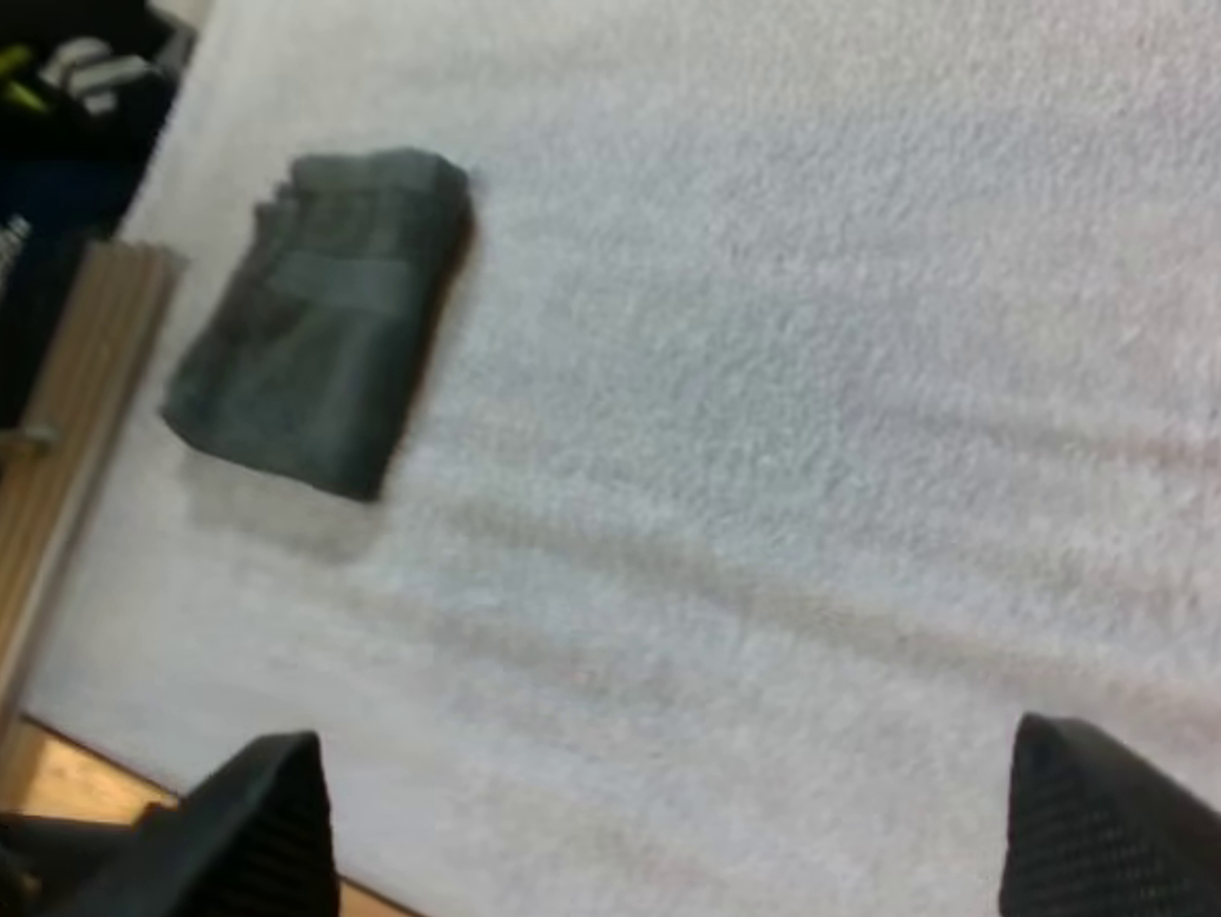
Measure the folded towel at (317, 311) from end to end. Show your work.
Physical size ~ 14.8 cm
Endpoints: (264, 470), (370, 153)
Apparent size = sqrt((370 - 264)**2 + (470 - 153)**2) = 334 px
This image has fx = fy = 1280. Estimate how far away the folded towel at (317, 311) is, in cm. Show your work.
Distance = focal length * physical size / apparent size = 1280 * 14.8 / 334 = 56.7 cm
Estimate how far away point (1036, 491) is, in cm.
37.8
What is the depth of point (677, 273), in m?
0.483
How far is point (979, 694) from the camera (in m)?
0.374
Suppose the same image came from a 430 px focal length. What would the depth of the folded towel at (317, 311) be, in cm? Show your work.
Distance = focal length * physical size / apparent size = 430 * 14.8 / 334 = 19.1 cm
